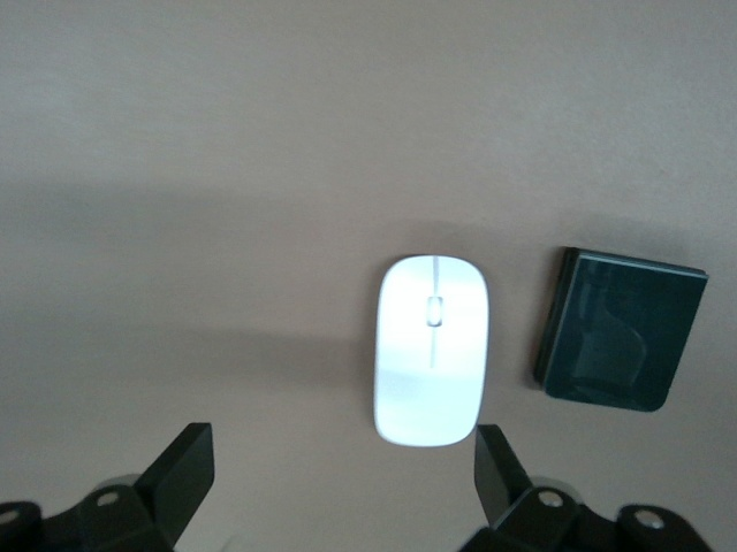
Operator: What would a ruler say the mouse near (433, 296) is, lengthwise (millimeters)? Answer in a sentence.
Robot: The span of the mouse near (433, 296) along its longest direction is 106 mm.
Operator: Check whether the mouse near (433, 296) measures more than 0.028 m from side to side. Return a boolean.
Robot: true
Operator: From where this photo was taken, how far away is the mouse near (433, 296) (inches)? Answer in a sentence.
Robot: The depth of the mouse near (433, 296) is 8.9 in.
